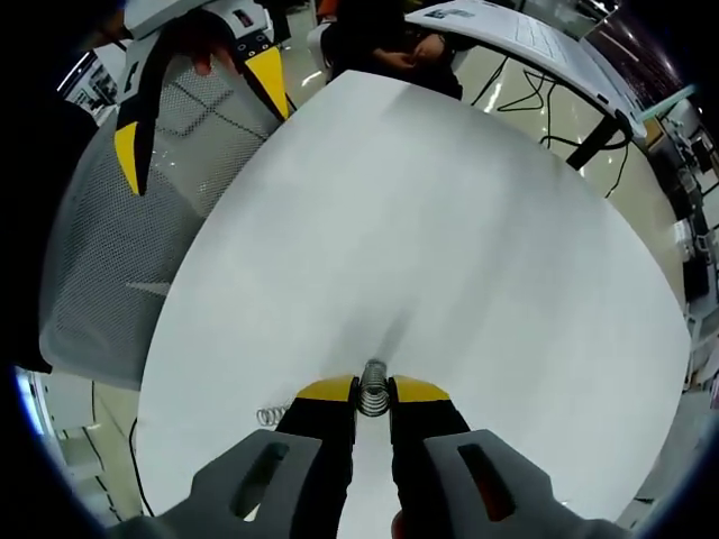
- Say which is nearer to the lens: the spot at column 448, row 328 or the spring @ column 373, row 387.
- the spring @ column 373, row 387
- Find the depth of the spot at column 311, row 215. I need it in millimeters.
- 211 millimetres
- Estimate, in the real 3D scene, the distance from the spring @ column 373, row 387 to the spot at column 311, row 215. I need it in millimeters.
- 160 millimetres
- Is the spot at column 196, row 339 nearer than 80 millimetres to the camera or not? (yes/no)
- no
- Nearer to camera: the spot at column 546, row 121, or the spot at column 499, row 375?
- the spot at column 499, row 375
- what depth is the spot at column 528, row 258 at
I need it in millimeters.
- 197 millimetres
